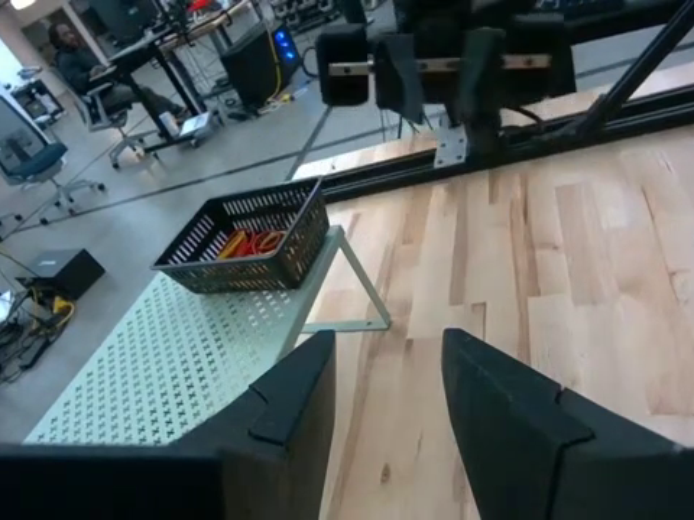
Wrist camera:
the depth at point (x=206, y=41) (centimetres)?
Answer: About 482 cm.
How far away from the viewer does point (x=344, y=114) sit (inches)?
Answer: About 148 in.
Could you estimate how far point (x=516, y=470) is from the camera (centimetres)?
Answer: About 7 cm.
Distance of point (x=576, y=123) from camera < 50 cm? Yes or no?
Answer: No.
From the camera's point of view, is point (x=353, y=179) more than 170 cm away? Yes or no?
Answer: No.
